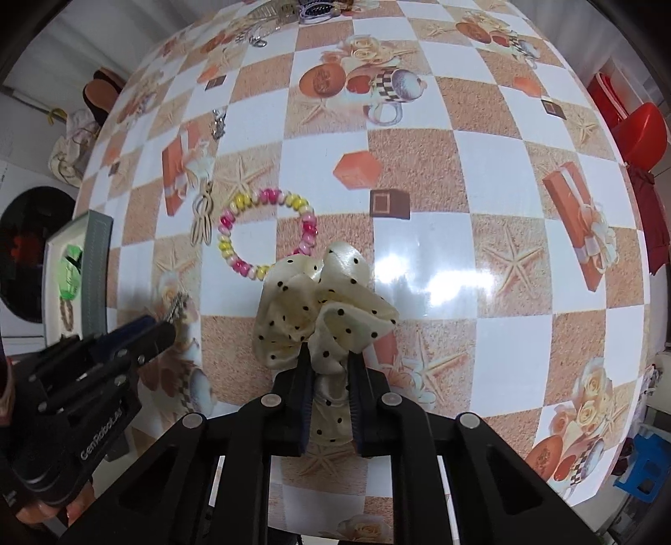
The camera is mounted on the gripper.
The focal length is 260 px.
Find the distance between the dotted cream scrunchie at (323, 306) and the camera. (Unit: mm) 100 mm
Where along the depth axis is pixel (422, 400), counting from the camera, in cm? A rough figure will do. 14 cm
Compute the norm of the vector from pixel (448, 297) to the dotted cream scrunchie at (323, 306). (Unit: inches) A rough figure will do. 3 in
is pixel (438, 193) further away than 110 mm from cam yes
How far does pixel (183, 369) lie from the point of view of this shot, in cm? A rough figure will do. 18 cm
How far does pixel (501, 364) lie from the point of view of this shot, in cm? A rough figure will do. 13 cm
